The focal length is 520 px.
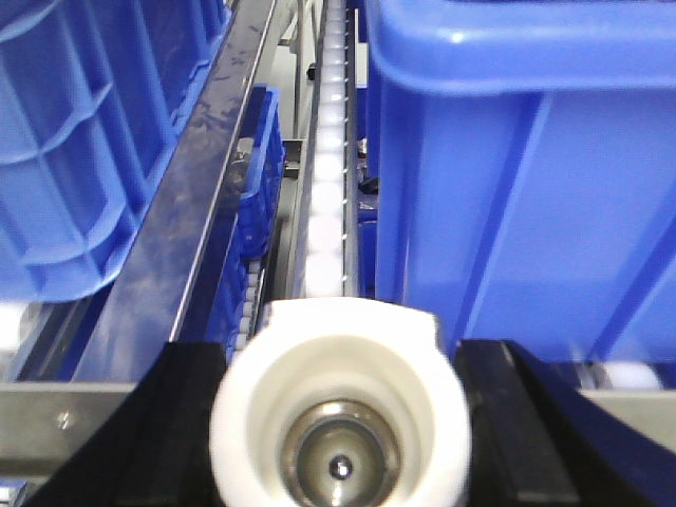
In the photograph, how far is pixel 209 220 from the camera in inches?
12.34

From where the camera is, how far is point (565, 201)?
0.194 metres

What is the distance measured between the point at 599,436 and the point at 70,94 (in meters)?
0.252

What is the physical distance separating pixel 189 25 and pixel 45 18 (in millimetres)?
248

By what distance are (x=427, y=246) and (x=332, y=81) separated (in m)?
0.277

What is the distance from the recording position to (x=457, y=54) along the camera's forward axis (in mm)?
147

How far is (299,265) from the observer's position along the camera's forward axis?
28.1 cm

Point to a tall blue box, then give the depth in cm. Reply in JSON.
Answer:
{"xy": [528, 180], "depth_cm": 18.6}

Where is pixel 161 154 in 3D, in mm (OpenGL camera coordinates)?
(-120, 56, -361)

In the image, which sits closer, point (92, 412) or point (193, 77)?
point (92, 412)

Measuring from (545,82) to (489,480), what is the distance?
0.379 ft

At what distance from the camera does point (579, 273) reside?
22.4cm

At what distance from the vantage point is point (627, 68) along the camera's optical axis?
14.8 centimetres

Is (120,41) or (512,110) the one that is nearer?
(512,110)

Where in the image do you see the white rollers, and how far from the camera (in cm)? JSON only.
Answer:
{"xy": [329, 189], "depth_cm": 34.5}

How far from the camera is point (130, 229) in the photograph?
300mm

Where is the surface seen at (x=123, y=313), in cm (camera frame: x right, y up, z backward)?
(-10.7, -3.9, -26.6)

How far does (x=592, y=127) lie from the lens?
0.559ft

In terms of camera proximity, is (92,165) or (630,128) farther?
(92,165)
